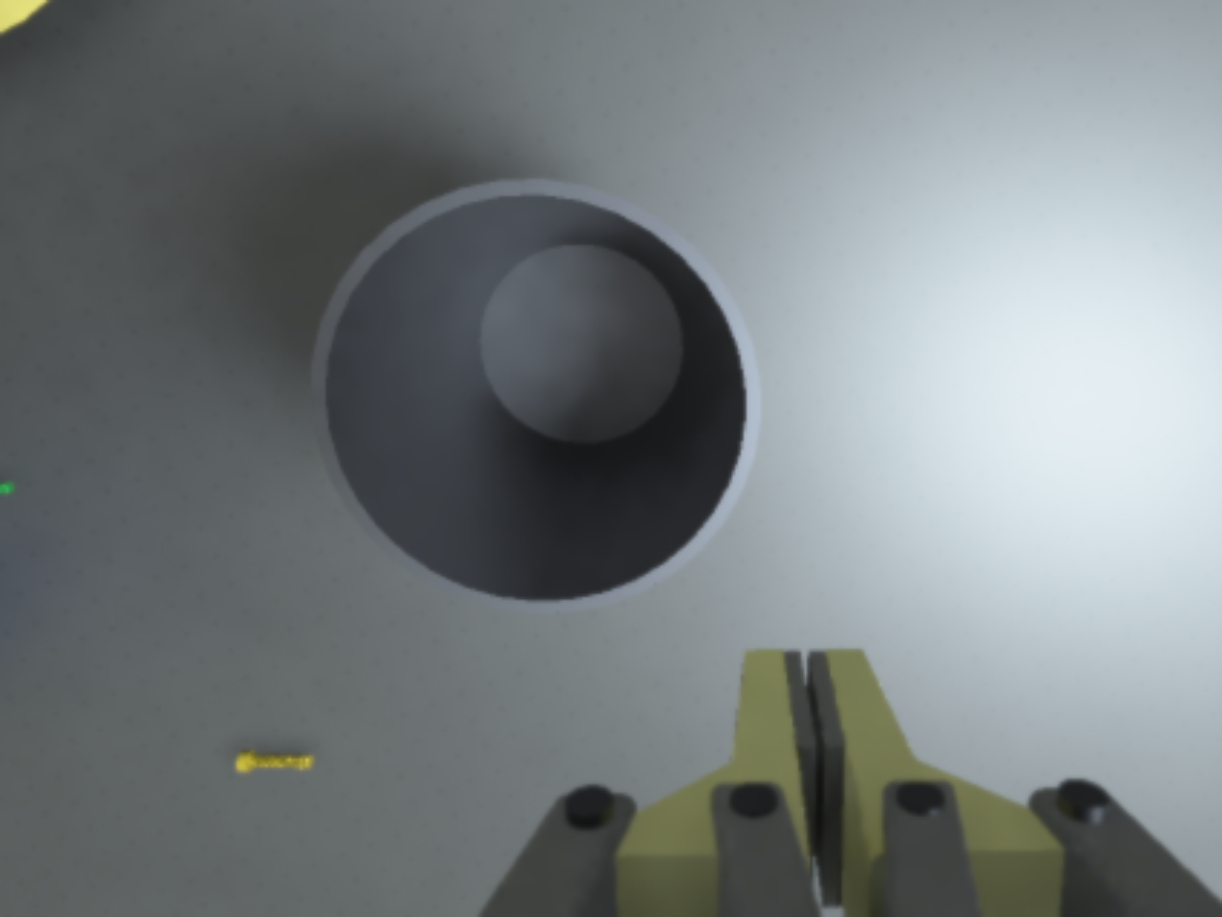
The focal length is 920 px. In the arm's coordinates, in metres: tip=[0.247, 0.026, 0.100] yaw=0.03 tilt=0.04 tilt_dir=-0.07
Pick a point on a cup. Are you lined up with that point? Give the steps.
Cup: at (534, 396)
Going straight down, the gripper lands at: (737, 424)
Offset right in the image ≈ -0.060 m
Offset up in the image ≈ 0.011 m
Image right, in the arm's axes = (cos(yaw), sin(yaw)) = (cos(0.03), sin(0.03)) = (1.000, 0.030)
Image up, in the arm's axes = (-sin(yaw), cos(yaw)) = (-0.030, 1.000)
Move = offset right × image right + offset up × image up = -0.060 × (1.000, 0.030) + 0.011 × (-0.030, 1.000) = (-0.060, 0.009) m
Goal = tip + move = (0.247, 0.026) + (-0.060, 0.009) = (0.187, 0.035) m
Distance to move = √((-0.060)² + 0.009²) = 0.061 m
Lined up (within 0.02 m)? 0.061 ≥ 0.02, so no
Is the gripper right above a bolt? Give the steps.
Bolt: at (255, 759)
Going straight down, the gripper lands at: (737, 424)
Offset right in the image ≈ -0.153 m
Offset up in the image ≈ -0.105 m
Image right, in the arm's axes = (cos(yaw), sin(yaw)) = (cos(0.03), sin(0.03)) = (1.000, 0.030)
Image up, in the arm's axes = (-sin(yaw), cos(yaw)) = (-0.030, 1.000)
Move = offset right × image right + offset up × image up = -0.153 × (1.000, 0.030) + (-0.105) × (-0.030, 1.000) = (-0.150, -0.110) m
Goal = tip + move = (0.247, 0.026) + (-0.150, -0.110) = (0.097, -0.084) m
Distance to move = √((-0.150)² + (-0.110)²) = 0.186 m
Lined up (within 0.02 m)? 0.186 ≥ 0.02, so no
